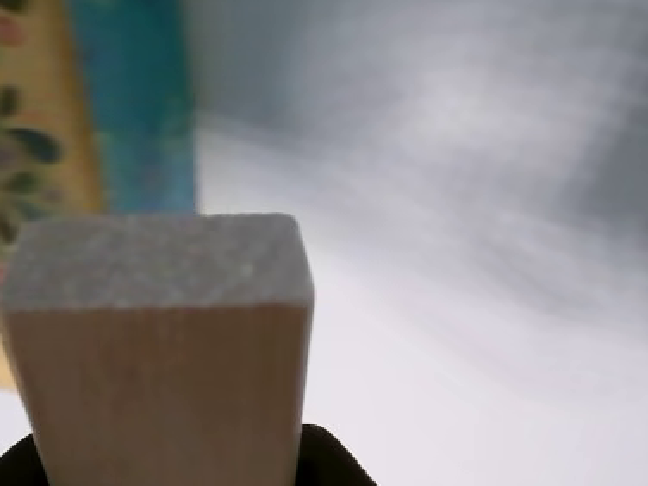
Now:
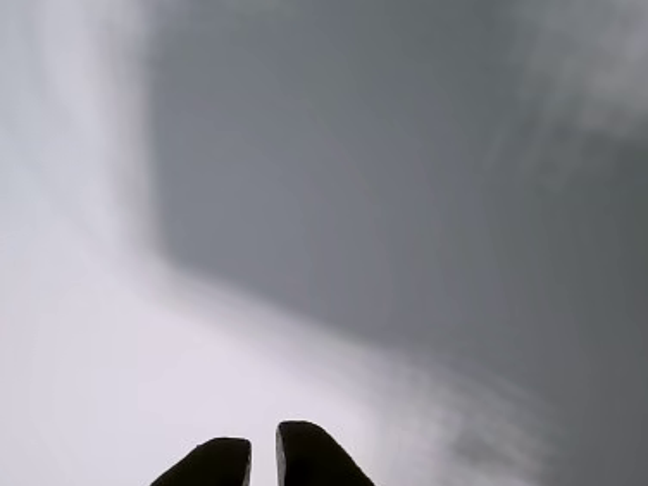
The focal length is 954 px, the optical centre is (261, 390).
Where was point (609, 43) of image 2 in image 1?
out of view
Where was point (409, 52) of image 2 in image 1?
out of view
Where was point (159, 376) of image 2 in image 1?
[561, 385]
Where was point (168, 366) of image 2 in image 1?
[574, 376]
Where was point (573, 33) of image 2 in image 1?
out of view
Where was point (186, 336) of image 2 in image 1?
[604, 350]
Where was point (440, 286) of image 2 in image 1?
out of view
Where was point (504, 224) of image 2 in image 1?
out of view
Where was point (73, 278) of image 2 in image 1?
[485, 302]
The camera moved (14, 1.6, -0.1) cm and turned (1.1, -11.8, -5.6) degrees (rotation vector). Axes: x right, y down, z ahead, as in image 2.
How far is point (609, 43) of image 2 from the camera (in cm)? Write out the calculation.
Same point in image 1: out of view, so can't triangulate
Depth ≈ 12.2 cm
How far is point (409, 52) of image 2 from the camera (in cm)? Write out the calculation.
Same point in image 1: out of view, so can't triangulate
Depth ≈ 14.1 cm
